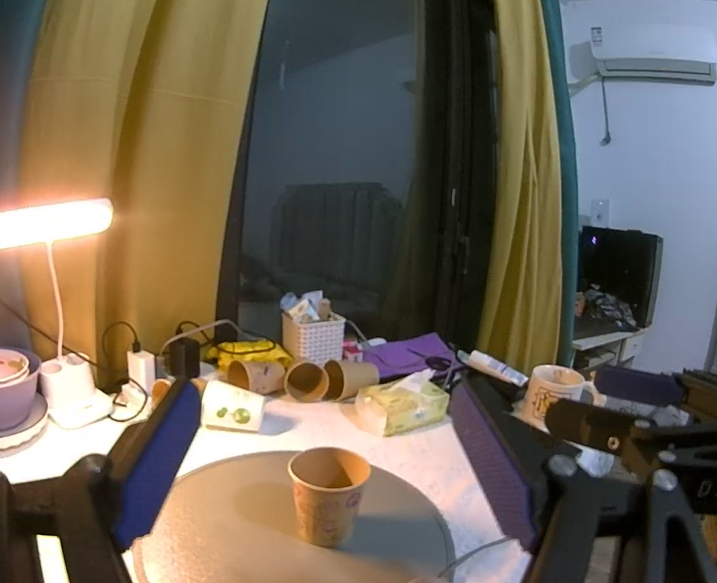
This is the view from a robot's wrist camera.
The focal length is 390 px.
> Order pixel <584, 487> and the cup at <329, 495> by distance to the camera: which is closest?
pixel <584, 487>
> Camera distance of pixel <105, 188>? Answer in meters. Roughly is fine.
0.45 meters
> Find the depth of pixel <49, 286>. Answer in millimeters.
420 millimeters
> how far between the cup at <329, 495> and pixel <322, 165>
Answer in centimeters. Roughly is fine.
79 centimeters
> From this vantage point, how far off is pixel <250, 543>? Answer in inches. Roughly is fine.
12 inches
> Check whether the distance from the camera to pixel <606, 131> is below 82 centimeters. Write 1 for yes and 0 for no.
0
